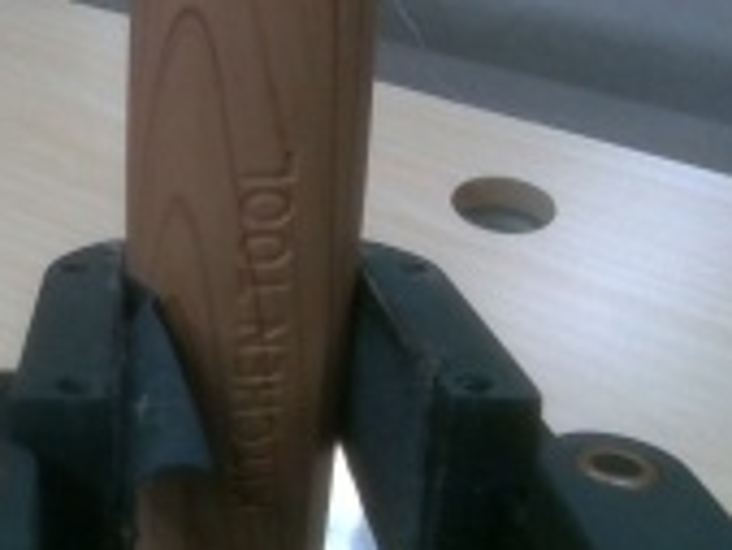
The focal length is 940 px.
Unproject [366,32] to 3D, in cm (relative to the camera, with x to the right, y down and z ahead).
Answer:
(0.0, -2.2, 8.9)

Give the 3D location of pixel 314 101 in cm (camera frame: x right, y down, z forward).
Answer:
(-0.5, -1.6, 8.5)

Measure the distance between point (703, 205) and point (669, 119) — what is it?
4.733 feet

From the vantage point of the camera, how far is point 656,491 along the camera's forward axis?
7.5 cm

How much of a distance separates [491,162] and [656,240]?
0.293 feet

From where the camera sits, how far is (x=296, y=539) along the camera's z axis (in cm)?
9.9

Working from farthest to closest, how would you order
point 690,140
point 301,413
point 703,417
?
point 690,140
point 703,417
point 301,413

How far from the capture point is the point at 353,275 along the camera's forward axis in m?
0.10

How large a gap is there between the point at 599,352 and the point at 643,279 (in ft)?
0.18

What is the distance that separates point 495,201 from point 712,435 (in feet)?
0.51

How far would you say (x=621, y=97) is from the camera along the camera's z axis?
75.10 inches

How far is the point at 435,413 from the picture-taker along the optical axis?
78 mm

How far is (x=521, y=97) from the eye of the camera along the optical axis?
6.211ft

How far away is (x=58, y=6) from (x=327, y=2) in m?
0.61

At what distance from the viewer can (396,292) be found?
0.09 metres

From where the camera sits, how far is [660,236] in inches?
18.56

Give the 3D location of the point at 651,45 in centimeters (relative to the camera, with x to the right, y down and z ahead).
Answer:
(56.1, -46.7, 207.0)

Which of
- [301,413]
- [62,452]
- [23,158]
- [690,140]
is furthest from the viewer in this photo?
[690,140]

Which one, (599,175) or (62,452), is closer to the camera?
(62,452)

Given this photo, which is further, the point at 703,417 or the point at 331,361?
the point at 703,417

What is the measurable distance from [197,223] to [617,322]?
0.36m

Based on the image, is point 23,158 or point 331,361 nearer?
point 331,361

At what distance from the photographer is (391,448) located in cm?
8.7
